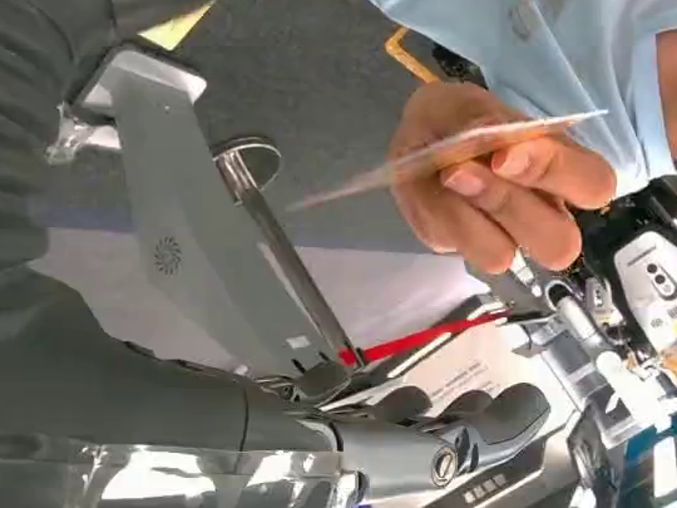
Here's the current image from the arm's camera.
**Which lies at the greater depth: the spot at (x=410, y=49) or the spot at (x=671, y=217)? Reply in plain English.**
The spot at (x=410, y=49) sits farther back.

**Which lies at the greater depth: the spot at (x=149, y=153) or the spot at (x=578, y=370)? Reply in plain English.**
The spot at (x=578, y=370) sits farther back.

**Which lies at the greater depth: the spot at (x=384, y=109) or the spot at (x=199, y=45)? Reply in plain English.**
The spot at (x=384, y=109) sits farther back.

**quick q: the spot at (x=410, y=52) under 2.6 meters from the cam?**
yes

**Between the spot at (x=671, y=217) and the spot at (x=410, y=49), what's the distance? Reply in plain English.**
~1.09 meters

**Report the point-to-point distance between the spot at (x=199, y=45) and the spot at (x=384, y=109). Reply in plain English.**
About 0.91 meters.

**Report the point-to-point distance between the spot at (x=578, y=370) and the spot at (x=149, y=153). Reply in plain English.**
About 4.78 meters, straight-line.

